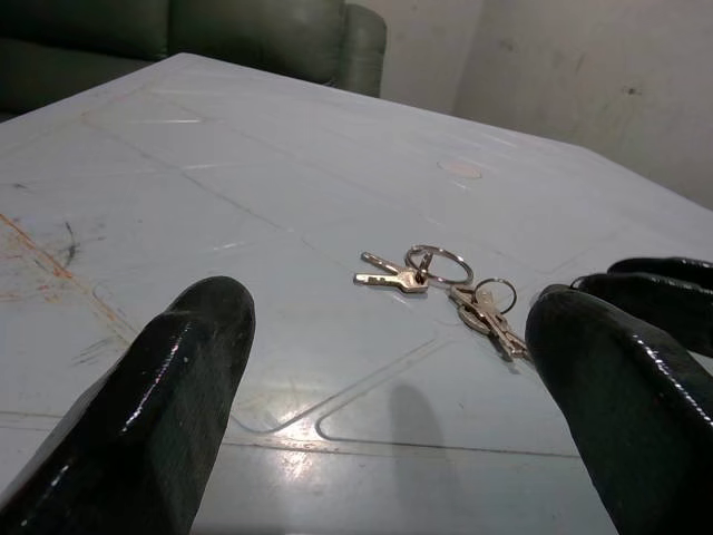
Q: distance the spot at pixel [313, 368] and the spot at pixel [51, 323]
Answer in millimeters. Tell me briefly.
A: Around 97 mm, point to point.
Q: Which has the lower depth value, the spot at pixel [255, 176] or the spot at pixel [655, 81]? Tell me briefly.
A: The spot at pixel [255, 176] is closer.
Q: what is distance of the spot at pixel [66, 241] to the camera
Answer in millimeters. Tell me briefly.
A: Around 209 mm.
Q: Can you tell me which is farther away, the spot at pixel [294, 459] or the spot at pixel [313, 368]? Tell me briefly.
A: The spot at pixel [313, 368] is farther.
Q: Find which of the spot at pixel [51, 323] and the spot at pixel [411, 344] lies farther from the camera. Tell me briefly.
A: The spot at pixel [411, 344] is farther.
